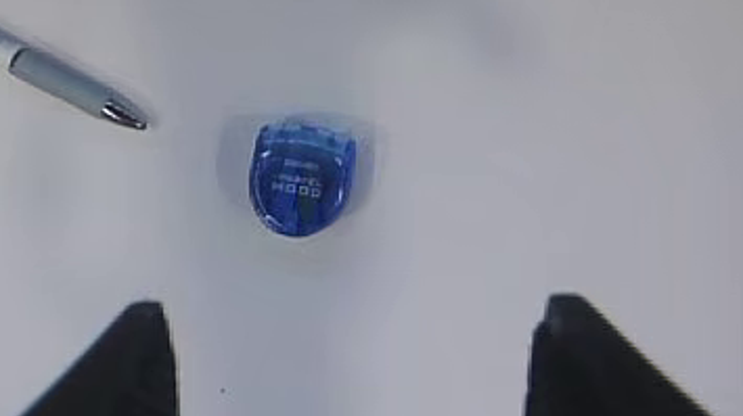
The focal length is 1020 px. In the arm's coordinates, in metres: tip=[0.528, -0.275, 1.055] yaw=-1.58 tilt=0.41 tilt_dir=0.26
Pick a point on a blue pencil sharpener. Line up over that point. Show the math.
Blue pencil sharpener: at (304, 176)
Where the gripper would land: (414, 159)
Gap right in the image ≈ -0.039 m
Gap up in the image ≈ -0.004 m
Image right, in the arm's axes = (cos(yaw), sin(yaw)) = (cos(-1.58), sin(-1.58)) = (-0.009, -1.000)
Image up, in the arm's axes = (-sin(yaw), cos(yaw)) = (1.000, -0.009)
Move = gap right × image right + gap up × image up = -0.039 × (-0.009, -1.000) + (-0.004) × (1.000, -0.009) = (-0.004, 0.039) m
Target = tip + move = (0.528, -0.275) + (-0.004, 0.039) = (0.524, -0.236) m
Distance to move = √((-0.004)² + 0.039²) = 0.039 m
Lined up before the move (within 0.02 m)? 0.039 ≥ 0.02, so no
